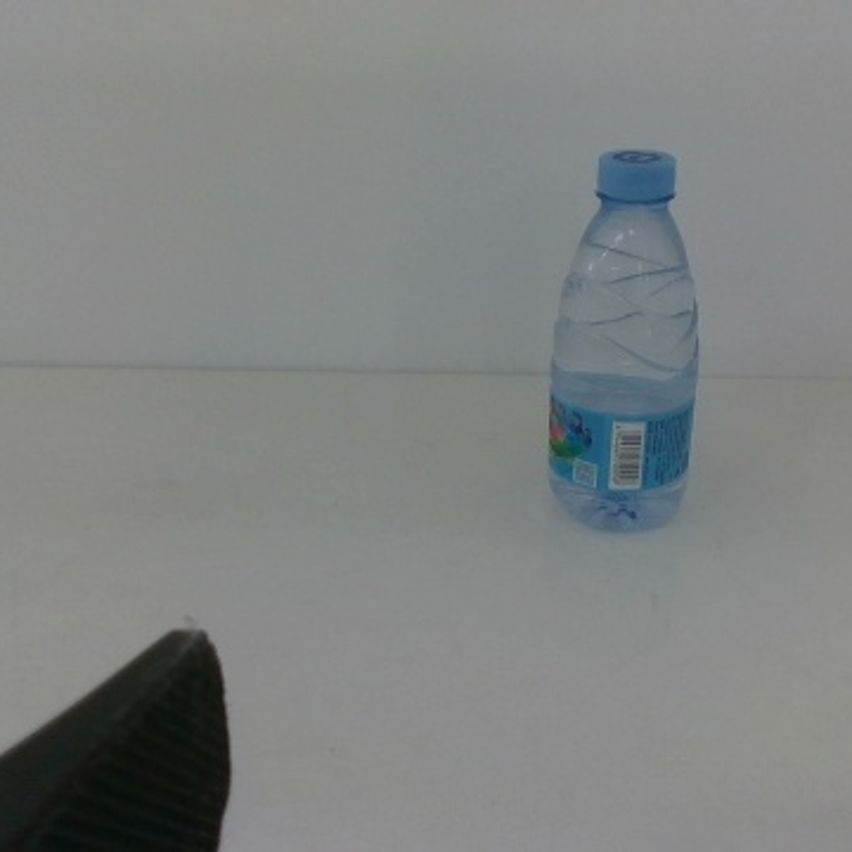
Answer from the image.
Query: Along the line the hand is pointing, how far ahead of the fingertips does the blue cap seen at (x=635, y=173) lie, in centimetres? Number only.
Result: 33.4
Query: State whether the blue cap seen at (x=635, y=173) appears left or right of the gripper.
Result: right
